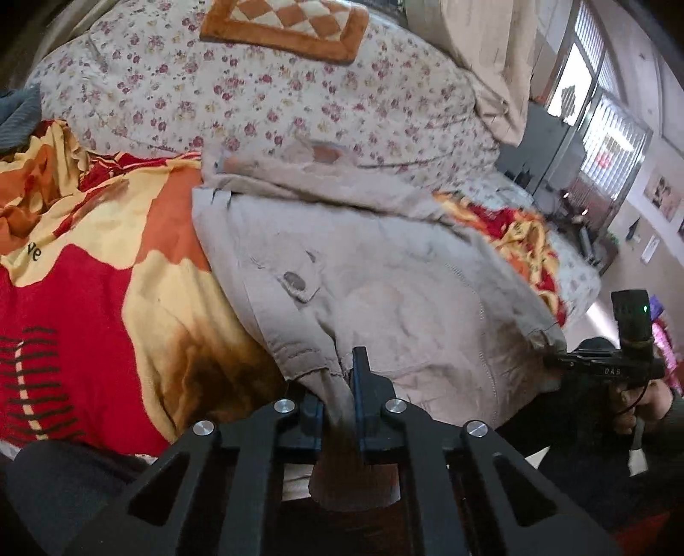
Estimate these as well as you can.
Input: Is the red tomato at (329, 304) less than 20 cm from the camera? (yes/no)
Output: The camera can't see the red tomato from here.
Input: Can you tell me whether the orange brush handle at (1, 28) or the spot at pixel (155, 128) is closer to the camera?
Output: This photo doesn't show any orange brush handle.
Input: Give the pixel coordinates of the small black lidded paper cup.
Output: The camera can't see the small black lidded paper cup from here.
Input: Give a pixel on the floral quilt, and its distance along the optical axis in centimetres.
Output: (265, 94), 42.3 cm
